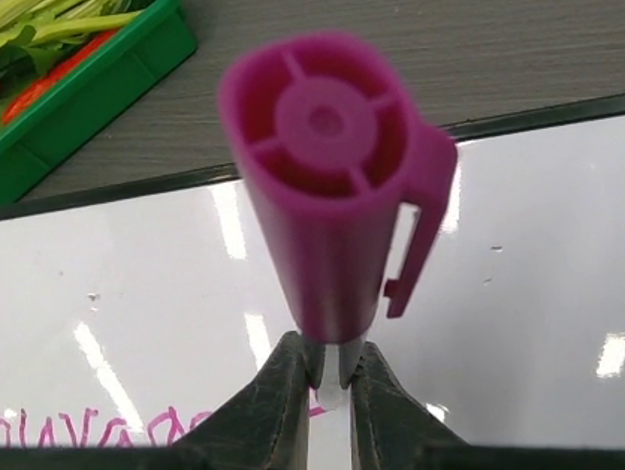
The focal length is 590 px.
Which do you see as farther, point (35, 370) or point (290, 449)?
point (35, 370)

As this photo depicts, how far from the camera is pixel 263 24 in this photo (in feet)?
1.720

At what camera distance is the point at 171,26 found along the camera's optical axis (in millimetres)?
510

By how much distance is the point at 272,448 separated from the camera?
0.077 metres

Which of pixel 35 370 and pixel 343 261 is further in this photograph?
pixel 35 370

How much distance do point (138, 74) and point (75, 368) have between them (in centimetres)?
35.1

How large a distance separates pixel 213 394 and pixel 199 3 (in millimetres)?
462

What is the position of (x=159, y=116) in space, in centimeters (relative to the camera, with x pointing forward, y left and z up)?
(52.3, 13.2, 10.2)

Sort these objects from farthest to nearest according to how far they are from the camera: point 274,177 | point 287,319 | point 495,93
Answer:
point 495,93, point 287,319, point 274,177

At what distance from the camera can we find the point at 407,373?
18.1 centimetres

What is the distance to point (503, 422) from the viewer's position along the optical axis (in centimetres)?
17.0

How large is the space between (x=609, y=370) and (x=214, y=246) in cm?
13.1

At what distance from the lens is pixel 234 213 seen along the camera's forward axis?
20.1cm

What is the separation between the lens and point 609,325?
0.158 m

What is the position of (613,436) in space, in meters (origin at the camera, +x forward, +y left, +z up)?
(0.158, -0.086, -0.057)

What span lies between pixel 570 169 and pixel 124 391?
175mm

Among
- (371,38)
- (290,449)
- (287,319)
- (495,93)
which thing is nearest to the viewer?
(290,449)

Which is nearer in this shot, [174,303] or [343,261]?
[343,261]

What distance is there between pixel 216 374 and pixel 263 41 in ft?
1.222

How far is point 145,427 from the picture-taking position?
221 mm

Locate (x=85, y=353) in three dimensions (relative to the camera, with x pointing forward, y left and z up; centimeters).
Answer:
(22.9, 8.8, -4.7)

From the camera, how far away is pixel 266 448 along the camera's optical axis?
0.254ft
